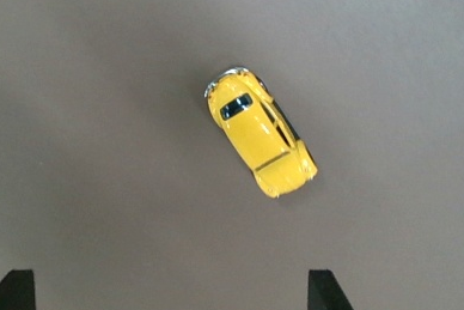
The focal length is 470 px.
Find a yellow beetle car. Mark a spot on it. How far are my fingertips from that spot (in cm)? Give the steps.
Where the fingertips would meet: pixel (173, 278), depth ≈ 16.4 cm
Yellow beetle car: pixel (258, 129), depth ≈ 34.0 cm
Ahead = object depth - fingertip depth = 34.0 - 16.4 = 17.6 cm
Right of the fingertips ≈ 5.2 cm
Down from the fingertips ≈ -4.3 cm
Straight-line distance = √(ahead² + right² + down²) = √(17.6² + 5.2² + (-4.3)²) = 18.8 cm
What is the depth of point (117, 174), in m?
0.404
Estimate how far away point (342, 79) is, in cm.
35.7
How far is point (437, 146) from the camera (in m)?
0.359
